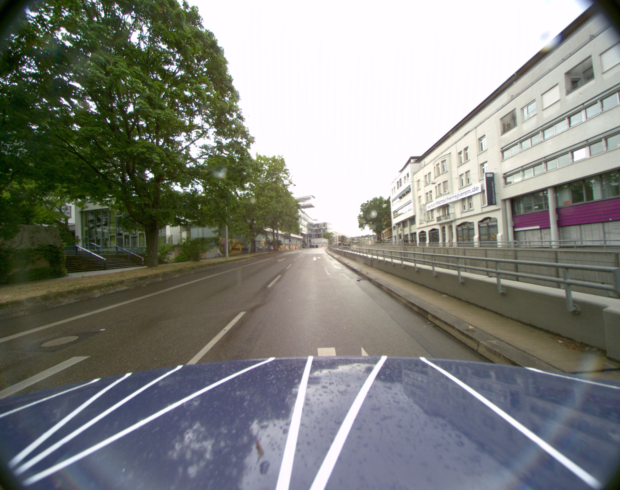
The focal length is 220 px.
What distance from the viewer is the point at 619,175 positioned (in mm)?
17617

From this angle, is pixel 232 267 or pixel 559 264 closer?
pixel 559 264

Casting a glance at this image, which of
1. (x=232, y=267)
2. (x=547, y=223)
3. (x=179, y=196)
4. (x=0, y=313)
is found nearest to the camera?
(x=0, y=313)

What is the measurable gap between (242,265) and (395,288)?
594 inches

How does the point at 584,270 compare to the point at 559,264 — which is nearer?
the point at 584,270

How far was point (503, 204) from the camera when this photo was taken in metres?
25.6

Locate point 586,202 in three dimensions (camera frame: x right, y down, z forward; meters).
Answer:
(28.14, -4.63, 22.23)

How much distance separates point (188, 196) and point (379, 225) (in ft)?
217

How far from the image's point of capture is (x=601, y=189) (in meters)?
17.7

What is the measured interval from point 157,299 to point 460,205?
126ft

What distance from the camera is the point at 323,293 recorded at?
24.3 ft

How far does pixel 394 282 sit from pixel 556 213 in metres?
24.3

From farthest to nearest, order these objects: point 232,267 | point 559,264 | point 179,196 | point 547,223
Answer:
point 547,223
point 179,196
point 232,267
point 559,264

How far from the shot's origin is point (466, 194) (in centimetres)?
3076

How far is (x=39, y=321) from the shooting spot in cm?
546

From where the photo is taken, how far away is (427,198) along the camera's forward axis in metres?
41.9

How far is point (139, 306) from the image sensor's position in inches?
260

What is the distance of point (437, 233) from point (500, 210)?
1351 cm

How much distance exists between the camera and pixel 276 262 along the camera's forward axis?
21.1 m

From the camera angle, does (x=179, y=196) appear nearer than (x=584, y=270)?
No

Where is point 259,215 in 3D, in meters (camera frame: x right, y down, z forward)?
(-5.67, -3.51, 24.02)

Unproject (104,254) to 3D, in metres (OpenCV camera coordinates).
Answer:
(-21.07, 0.77, 22.16)

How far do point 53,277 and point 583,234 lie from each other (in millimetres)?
40931
